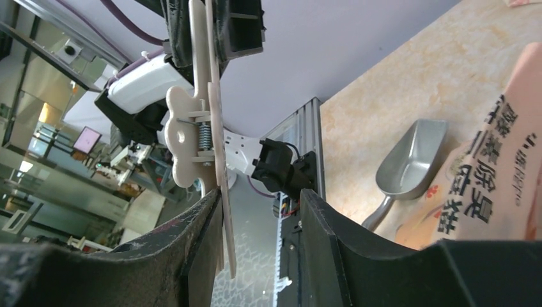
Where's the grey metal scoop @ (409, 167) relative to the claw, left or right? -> Right.
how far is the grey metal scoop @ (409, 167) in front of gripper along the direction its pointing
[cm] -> 18.9 cm.
